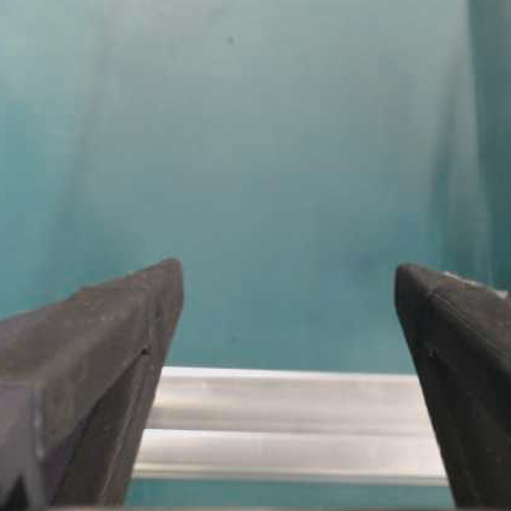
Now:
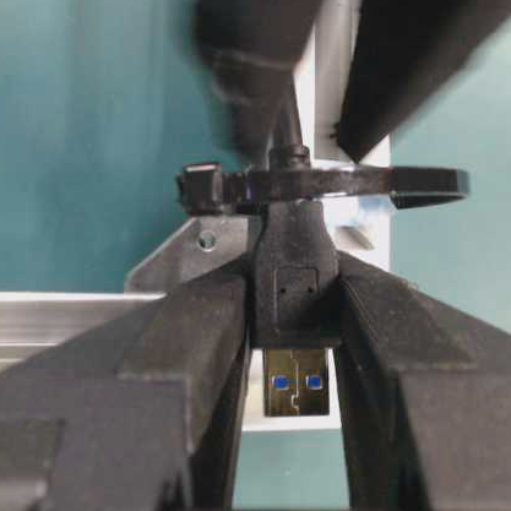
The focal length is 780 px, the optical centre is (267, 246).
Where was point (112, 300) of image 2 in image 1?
hidden
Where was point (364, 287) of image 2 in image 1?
on the gripper
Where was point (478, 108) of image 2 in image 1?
out of view
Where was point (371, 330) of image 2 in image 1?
on the gripper
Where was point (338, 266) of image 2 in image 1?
moved
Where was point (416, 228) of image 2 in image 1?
out of view
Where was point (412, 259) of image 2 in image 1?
out of view
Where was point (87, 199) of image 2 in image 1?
hidden
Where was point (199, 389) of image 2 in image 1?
on the gripper
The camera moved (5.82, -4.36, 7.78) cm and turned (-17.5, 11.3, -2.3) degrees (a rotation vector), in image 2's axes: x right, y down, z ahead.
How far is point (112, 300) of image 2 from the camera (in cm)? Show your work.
Same point in image 1: hidden, so can't triangulate
Depth by eye ≈ 16.7 cm
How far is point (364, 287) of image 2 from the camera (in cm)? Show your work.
Same point in image 1: it moves with the camera, so can't triangulate
Depth by eye ≈ 12.0 cm
